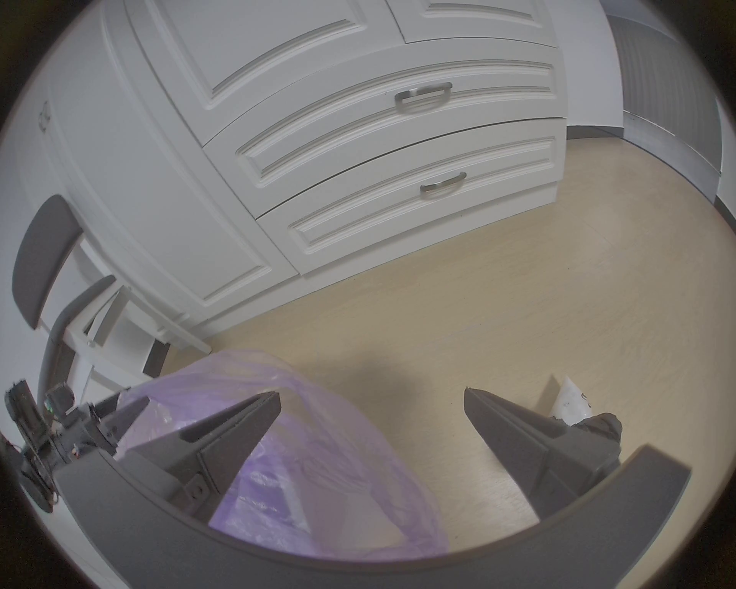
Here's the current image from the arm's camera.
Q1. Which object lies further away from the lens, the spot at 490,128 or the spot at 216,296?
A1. The spot at 216,296

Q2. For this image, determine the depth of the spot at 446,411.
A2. Approximately 27.4 centimeters

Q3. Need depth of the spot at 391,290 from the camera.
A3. Approximately 47.1 centimeters

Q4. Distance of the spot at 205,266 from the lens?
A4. Approximately 42.6 centimeters

